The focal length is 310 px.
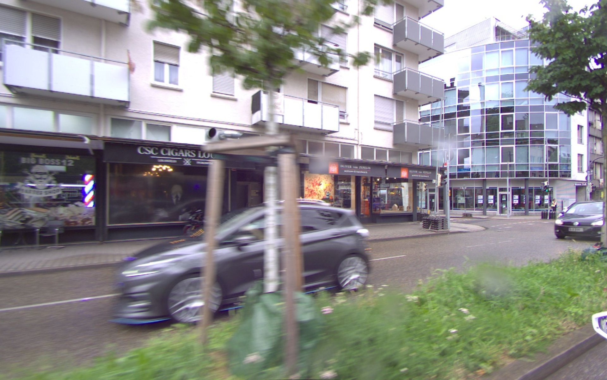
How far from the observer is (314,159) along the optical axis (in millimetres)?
12737

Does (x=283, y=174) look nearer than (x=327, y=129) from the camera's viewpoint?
Yes

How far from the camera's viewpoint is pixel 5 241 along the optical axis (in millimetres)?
9594

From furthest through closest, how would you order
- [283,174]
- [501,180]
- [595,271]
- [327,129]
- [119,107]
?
[501,180], [327,129], [119,107], [595,271], [283,174]

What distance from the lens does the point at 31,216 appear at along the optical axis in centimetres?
969

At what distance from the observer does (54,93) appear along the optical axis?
32.3 feet

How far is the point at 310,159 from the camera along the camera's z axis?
41.5ft

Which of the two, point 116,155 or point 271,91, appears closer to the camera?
point 271,91

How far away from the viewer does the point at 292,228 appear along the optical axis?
2.67 meters

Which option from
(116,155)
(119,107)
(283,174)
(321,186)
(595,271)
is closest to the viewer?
(283,174)

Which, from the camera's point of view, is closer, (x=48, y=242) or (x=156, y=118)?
(x=48, y=242)

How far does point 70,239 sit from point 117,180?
2338 mm

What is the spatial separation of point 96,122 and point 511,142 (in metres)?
33.4

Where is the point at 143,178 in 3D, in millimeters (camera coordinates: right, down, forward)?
(-5942, -497, 11370)

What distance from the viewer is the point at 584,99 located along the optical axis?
19.7ft

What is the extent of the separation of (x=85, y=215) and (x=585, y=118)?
47057 millimetres

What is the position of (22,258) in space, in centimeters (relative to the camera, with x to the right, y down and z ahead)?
(-724, 162, 795)

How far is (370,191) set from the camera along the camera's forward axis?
1832 centimetres

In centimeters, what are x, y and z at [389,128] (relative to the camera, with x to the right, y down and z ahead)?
(487, -357, 1822)

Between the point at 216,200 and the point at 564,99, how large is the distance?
6986mm

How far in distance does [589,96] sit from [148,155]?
35.7 ft

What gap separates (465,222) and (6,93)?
73.1 ft

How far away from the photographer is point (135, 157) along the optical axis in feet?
30.2
